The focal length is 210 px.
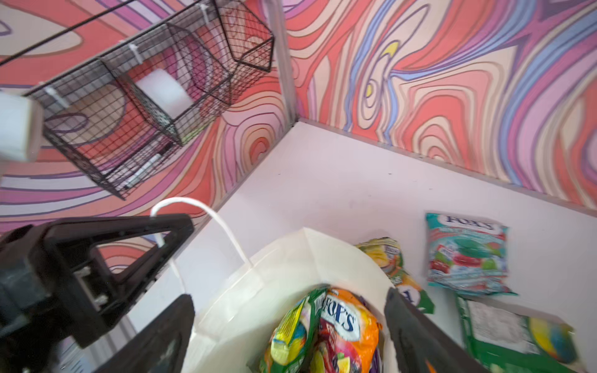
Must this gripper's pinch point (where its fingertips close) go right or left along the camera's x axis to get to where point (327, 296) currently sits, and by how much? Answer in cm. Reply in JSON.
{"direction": "right", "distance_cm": 5.4}

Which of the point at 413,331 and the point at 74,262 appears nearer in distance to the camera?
the point at 413,331

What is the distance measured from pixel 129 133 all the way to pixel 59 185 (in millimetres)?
139

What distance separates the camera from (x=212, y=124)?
21.90 inches

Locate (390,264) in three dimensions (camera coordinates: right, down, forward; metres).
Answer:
(0.194, 0.138, 0.389)

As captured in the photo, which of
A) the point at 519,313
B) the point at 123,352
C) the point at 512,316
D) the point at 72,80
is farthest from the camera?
the point at 519,313

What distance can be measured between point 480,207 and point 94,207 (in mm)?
818

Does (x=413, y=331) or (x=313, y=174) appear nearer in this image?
(x=413, y=331)

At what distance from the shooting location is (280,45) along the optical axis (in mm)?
618

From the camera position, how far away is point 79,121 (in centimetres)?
34.0

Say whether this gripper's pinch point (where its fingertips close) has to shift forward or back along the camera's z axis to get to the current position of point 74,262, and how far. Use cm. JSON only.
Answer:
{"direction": "forward", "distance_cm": 2.4}

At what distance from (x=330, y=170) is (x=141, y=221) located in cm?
51.0

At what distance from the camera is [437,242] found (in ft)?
1.35

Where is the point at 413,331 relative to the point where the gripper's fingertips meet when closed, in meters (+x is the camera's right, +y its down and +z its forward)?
(0.046, -0.002, -0.020)

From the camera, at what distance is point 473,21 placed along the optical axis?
1.230 ft

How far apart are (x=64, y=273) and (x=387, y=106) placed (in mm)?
653

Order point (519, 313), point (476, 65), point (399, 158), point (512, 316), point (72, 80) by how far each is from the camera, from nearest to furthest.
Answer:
point (72, 80)
point (512, 316)
point (519, 313)
point (476, 65)
point (399, 158)

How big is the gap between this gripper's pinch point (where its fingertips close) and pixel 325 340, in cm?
21.0

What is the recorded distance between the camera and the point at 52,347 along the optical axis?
0.376 ft

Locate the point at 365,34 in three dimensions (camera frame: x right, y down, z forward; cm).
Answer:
(18.6, -33.3, 49.1)

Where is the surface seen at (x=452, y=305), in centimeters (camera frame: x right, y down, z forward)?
(29.9, 20.1, 37.4)

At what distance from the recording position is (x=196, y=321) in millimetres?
207

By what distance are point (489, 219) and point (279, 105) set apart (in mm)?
637

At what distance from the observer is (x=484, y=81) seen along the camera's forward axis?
41.8cm

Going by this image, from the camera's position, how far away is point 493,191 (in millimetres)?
480

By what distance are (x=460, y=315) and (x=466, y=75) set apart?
42.9 cm

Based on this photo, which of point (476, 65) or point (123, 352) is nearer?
point (123, 352)
